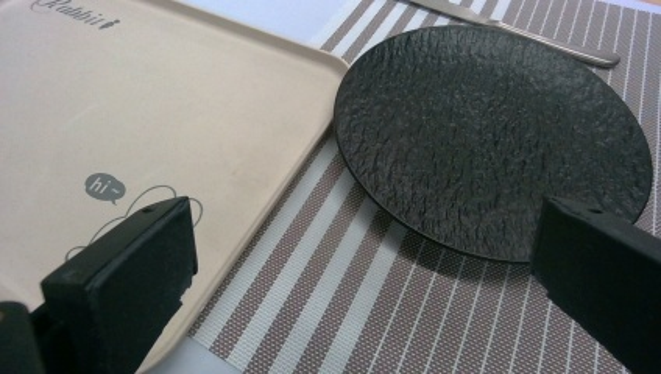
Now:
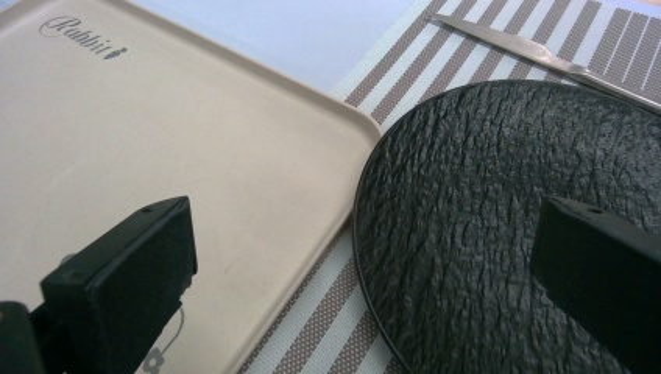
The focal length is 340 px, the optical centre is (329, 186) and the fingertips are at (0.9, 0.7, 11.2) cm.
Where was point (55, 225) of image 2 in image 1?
[75, 154]
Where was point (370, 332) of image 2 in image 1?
[355, 204]
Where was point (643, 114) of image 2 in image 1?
[537, 45]
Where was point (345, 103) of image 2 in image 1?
[319, 49]
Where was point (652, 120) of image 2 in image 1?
[543, 48]
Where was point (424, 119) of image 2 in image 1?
[381, 54]
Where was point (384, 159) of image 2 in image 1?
[353, 82]
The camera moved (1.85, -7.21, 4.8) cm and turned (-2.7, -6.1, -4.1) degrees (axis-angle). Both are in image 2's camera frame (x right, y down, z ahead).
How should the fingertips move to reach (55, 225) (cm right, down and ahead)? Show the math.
Match in image 1: (75, 154)
Lens distortion: small
With the camera's turn undone = (75, 154) rotated by (2.7, 6.1, 4.1) degrees = (129, 125)
Parallax in y = 125 − 225 = -100 px
Pixels from centre = 125 − 186 = -61 px
Depth = (focal length × move down − pixels from centre × move ahead) ÷ parallax = (340 × (-7.21) − (-61) × 4.8) ÷ (-100) = (-2451.4 − (-292.8)) ÷ (-100) = -2158.6 ÷ (-100) = 21.6 cm
Right of the camera ≈ -17.6 cm
Down from the camera ≈ 2.5 cm
Offset = (right, down, depth) − fingertips = (-17.6, 2.5, 21.6) − (0.9, 0.7, 11.2) = (-18.5, 1.8, 10.4) cm
Between the fingers? no
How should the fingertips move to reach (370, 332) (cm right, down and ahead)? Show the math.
Match in image 1: (355, 204)
Lens distortion: small
With the camera's turn undone = (355, 204) rotated by (2.7, 6.1, 4.1) degrees = (391, 191)
Parallax in y = 191 − 332 = -141 px
Pixels from centre = 191 − 186 = 5 px
Depth = (focal length × move down − pixels from centre × move ahead) ÷ parallax = (340 × (-7.21) − 5 × 4.8) ÷ (-141) = (-2451.4 − 24) ÷ (-141) = -2475.4 ÷ (-141) = 17.6 cm
Right of the camera = (x − centre x) × depth ÷ focal length = (370 − 329) × 17.6 ÷ 340 = 2.1 cm
Down from the camera = (y − centre y) × depth ÷ focal length = (332 − 186) × 17.6 ÷ 340 = 7.6 cm
Offset = (right, down, depth) − fingertips = (2.1, 7.6, 17.6) − (0.9, 0.7, 11.2) = (1.2, 6.9, 6.4) cm
Between the fingers? no
